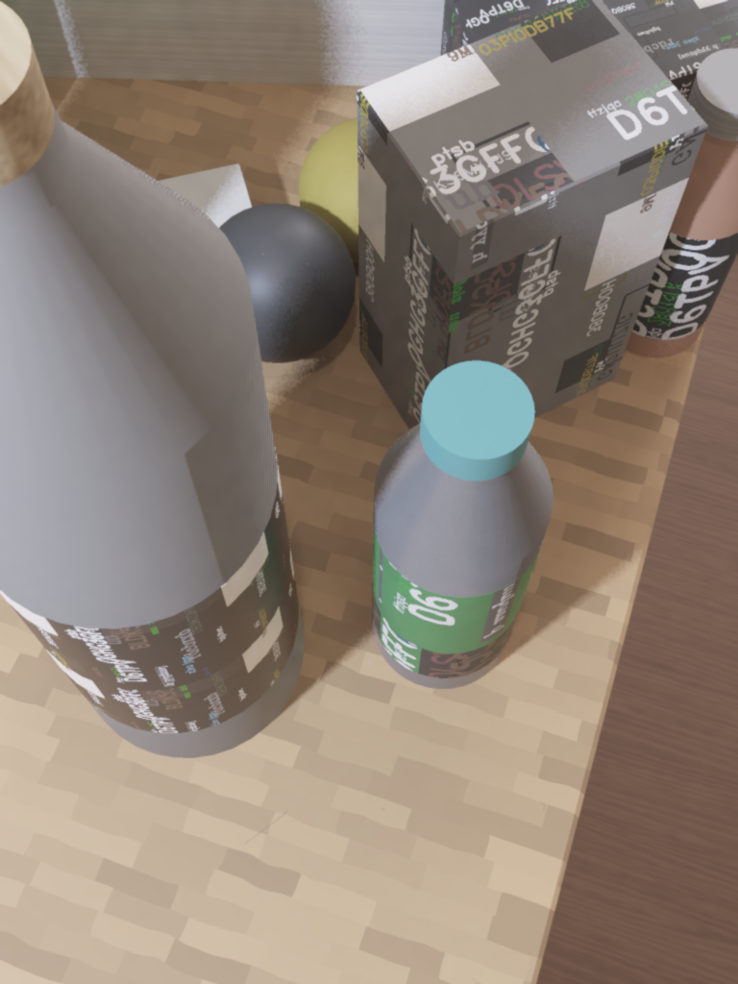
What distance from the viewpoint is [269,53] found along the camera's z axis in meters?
0.579

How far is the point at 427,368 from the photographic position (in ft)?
1.481

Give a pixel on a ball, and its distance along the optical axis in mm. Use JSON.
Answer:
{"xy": [293, 278], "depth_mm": 474}

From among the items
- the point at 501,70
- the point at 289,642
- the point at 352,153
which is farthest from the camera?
the point at 352,153

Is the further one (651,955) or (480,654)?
(651,955)

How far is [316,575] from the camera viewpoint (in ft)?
1.597

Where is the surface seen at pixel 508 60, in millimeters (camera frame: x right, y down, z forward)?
(46, -141, 391)

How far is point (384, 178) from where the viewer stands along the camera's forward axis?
400 millimetres

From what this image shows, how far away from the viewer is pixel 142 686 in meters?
0.365

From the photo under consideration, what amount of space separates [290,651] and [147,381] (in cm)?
20.9

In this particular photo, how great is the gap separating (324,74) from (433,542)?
1.082 ft

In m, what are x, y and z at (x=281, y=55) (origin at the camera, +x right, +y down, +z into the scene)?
(-0.043, -0.212, 0.580)

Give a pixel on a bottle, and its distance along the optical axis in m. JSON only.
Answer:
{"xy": [457, 528], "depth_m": 0.342}

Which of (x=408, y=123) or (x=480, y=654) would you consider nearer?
(x=408, y=123)

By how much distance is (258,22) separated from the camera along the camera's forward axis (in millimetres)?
562

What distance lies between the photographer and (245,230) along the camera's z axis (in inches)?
18.89

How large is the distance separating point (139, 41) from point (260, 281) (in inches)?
7.12

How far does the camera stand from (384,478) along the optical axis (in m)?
0.361

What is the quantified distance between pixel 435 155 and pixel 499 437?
11.0cm
